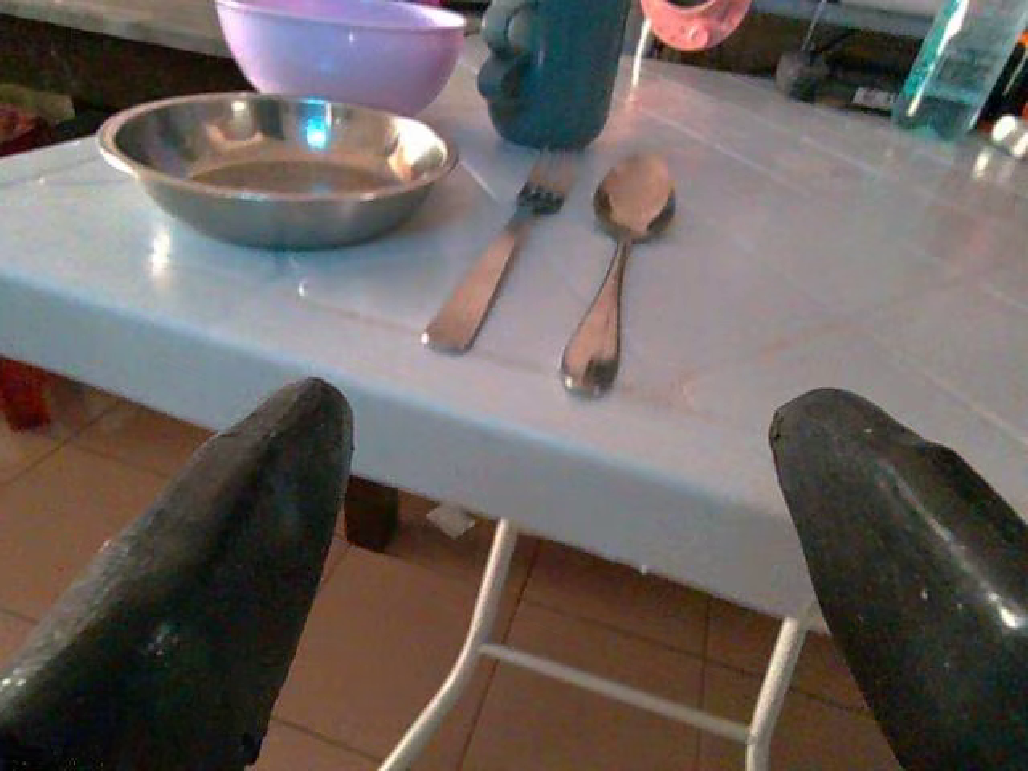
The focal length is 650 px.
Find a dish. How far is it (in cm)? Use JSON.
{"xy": [275, 161], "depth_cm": 30.4}
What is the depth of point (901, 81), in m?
0.65
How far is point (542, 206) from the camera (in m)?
0.31
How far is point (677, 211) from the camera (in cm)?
32.4
